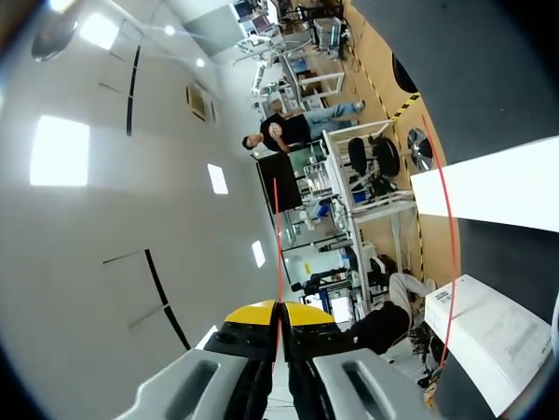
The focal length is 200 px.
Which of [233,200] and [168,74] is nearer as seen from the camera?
[168,74]

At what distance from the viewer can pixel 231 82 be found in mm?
4455

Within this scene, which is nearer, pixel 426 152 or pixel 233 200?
pixel 426 152

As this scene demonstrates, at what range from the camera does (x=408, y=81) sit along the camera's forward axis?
431 millimetres

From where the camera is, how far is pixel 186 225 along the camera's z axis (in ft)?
7.858

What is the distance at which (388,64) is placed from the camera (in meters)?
1.167

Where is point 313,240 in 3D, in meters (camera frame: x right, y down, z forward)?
(1.039, 0.922, 5.900)

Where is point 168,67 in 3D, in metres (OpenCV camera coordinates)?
(-1.984, -2.566, 2.394)

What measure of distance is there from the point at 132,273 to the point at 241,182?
379.6 cm

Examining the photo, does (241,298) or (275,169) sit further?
(241,298)

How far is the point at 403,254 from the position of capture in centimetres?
213.3

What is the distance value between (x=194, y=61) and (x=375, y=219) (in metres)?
5.264

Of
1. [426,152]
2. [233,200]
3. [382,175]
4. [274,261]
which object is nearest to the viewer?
[426,152]

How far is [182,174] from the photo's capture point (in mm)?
2546

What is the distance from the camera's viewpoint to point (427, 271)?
153.5cm

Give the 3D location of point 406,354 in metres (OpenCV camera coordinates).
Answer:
(1.748, 1.949, 1.705)

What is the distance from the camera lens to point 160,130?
7.145ft

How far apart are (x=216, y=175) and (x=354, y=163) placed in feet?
9.235

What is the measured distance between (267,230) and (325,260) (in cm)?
201.5

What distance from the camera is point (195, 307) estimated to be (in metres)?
2.004

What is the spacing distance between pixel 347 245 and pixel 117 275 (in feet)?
7.080

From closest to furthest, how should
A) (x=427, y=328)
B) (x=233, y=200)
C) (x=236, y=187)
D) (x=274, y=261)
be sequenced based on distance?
1. (x=427, y=328)
2. (x=233, y=200)
3. (x=236, y=187)
4. (x=274, y=261)

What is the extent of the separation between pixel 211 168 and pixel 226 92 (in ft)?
8.542
